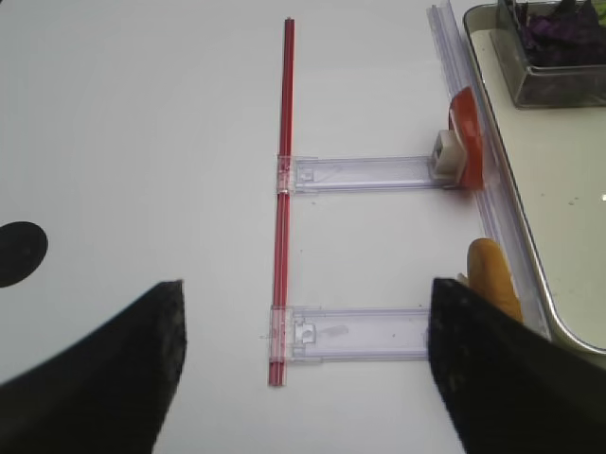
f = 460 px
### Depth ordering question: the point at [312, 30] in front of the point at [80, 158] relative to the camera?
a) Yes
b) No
b)

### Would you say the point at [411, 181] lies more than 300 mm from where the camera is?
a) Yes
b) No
a)

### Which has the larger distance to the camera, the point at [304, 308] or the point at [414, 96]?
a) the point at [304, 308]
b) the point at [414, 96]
b)

